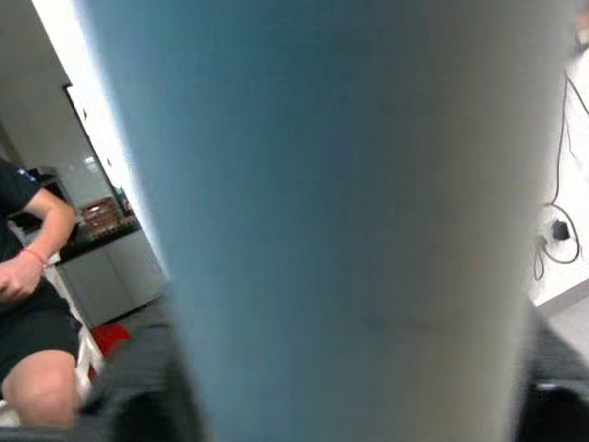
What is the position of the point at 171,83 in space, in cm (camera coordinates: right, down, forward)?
(-1.3, -1.4, 4.1)

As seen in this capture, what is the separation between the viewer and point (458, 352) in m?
0.049

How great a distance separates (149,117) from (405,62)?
2.8 centimetres

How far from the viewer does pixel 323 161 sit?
1.58 inches

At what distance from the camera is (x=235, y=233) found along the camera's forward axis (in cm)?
4.5

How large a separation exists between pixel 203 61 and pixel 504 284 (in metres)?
0.042

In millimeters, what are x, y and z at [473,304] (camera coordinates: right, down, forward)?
(21, 10, 47)

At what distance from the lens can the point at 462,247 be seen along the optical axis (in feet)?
0.143

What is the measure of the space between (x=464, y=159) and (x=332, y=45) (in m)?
0.017

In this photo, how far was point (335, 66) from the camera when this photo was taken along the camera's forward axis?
0.038 m

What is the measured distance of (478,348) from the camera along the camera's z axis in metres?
0.050

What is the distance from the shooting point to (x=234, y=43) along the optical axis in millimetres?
37

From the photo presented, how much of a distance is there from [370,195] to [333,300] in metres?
0.013

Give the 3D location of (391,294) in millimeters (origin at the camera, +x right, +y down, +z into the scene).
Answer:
(11, 8, 45)

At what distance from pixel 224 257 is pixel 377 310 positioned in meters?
0.019

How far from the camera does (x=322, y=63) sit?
0.037m

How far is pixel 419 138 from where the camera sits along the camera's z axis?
40 mm
